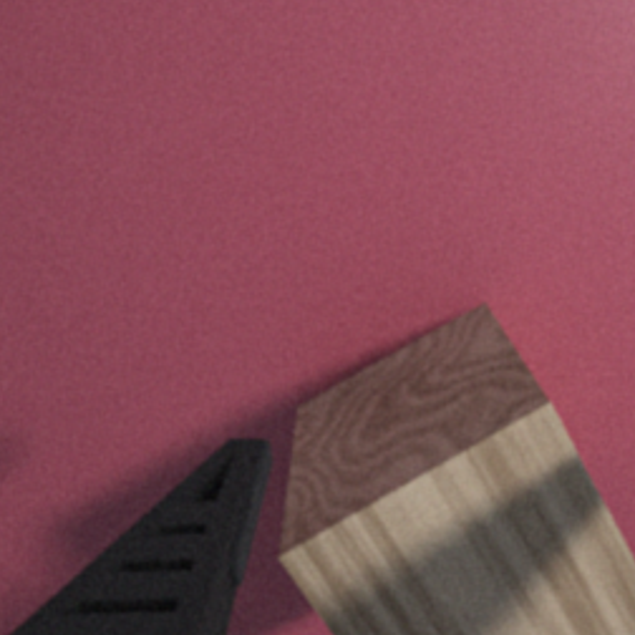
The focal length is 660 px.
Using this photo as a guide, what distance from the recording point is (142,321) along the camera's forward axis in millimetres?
155

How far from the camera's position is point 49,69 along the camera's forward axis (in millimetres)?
138

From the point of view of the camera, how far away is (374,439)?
129 millimetres

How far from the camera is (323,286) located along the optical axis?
151 millimetres

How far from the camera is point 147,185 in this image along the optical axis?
0.145 metres

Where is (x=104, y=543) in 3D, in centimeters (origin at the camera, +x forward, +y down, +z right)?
(17.4, 4.9, -4.6)

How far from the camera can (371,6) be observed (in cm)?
13.0

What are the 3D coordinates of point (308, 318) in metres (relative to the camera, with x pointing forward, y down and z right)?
(0.154, -0.001, -0.001)

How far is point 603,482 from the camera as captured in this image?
0.167 m

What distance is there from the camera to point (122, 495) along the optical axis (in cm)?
17.0
